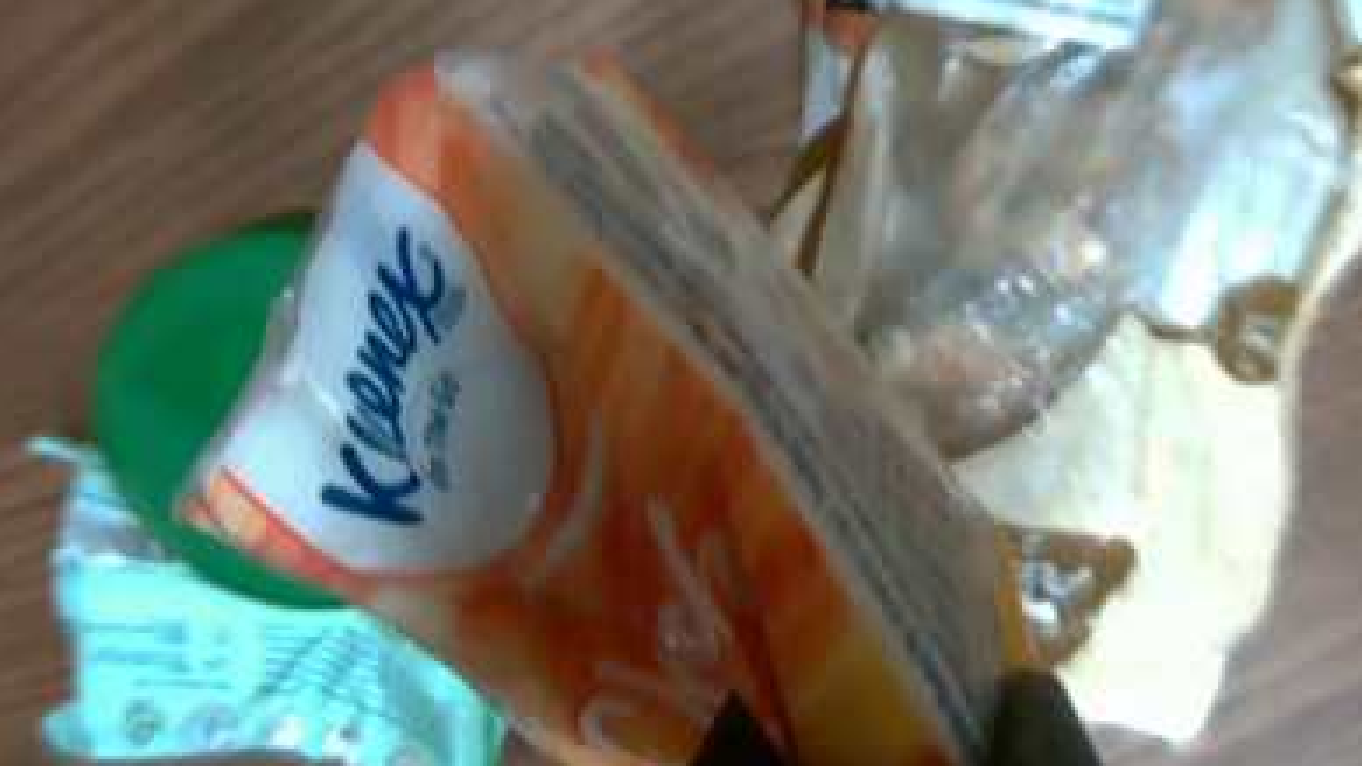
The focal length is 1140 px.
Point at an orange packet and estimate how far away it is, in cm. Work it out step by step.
Position in the image: (565, 445)
Opposite edges: (317, 234), (992, 698)
Apparent size = √((992 - 317)² + (698 - 234)²) = 819 px
Real size ≈ 6.3 cm
Distance = focal length · real size / apparent size = 1140 · 6.3 / 819 = 8.8 cm
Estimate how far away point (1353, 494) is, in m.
0.276
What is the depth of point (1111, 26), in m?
0.212
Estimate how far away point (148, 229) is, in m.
0.260
